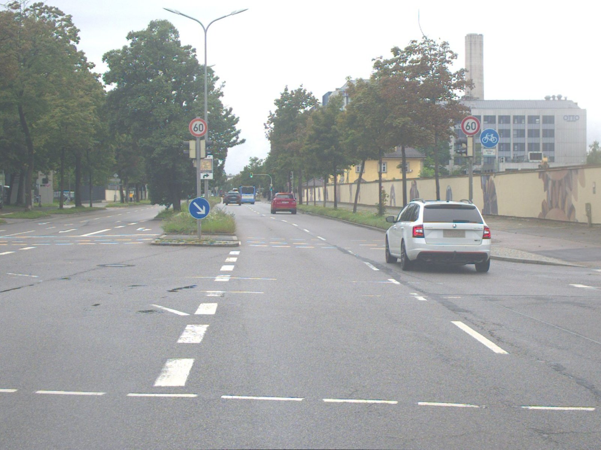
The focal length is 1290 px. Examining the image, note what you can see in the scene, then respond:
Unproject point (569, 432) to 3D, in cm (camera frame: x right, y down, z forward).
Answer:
(178, 136, 851)

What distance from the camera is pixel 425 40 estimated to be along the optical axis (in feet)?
148

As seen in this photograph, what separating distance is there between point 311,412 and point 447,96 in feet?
118

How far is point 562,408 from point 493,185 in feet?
191

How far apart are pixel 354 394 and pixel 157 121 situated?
207 ft

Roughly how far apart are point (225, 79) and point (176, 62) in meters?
3.73

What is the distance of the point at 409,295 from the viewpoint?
1930 centimetres

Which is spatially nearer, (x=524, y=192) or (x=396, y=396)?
(x=396, y=396)

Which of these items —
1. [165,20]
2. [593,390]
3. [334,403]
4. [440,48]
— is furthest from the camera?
[165,20]

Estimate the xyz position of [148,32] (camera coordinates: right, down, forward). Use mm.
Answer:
(-8751, -11090, 74252)

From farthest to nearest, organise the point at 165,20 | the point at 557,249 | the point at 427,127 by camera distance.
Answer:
the point at 165,20, the point at 427,127, the point at 557,249

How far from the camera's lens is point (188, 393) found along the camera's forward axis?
9710 mm

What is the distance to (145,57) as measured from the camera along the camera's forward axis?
71719mm

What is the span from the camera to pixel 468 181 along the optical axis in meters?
73.9

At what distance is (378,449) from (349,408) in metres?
1.43

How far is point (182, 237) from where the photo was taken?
133 feet

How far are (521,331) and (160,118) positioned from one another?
57731 mm

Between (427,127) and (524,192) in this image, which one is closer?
(427,127)

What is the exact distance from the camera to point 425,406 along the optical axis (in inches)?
368

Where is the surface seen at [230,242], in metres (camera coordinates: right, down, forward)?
(-1.96, 0.47, 35.74)

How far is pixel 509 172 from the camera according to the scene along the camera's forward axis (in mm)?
62530

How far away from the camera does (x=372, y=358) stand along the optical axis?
11927 mm

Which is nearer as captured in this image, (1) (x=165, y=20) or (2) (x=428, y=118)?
(2) (x=428, y=118)
